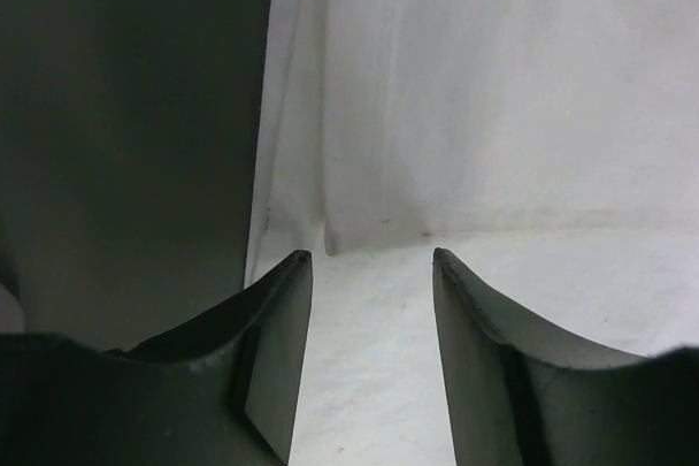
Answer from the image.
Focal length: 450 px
Quick sanity check: is the cloth at (x=512, y=99) closer than 10 cm to the end effector tips? (yes/no) -> Yes
